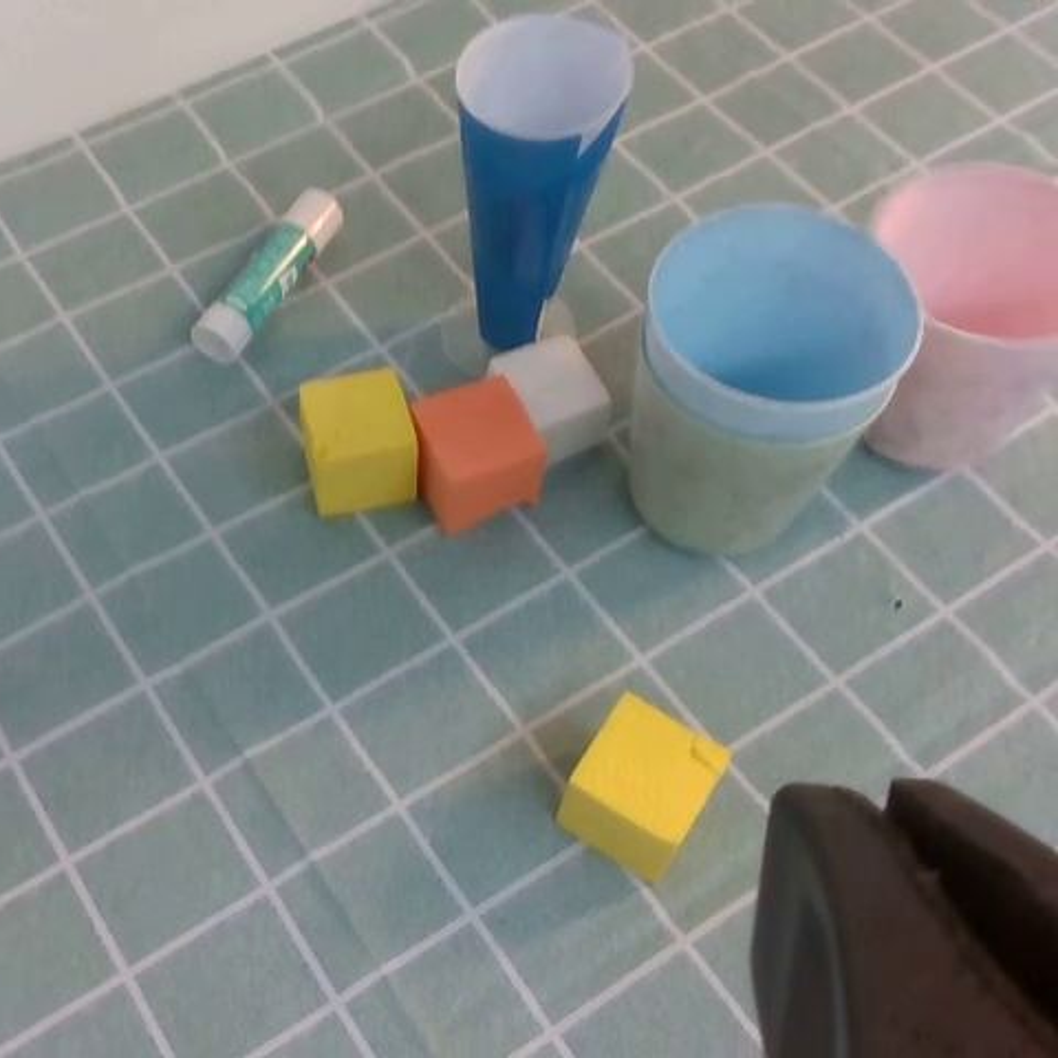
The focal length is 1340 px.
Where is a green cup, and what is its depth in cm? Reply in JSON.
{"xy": [728, 472], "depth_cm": 40.6}
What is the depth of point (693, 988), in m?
0.388
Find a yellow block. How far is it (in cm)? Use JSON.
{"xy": [644, 785], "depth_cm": 38.2}
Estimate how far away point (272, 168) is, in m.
0.566
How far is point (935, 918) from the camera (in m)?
0.090
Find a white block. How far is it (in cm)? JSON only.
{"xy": [556, 395], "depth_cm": 46.3}
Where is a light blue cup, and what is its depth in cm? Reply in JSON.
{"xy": [783, 309], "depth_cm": 42.9}
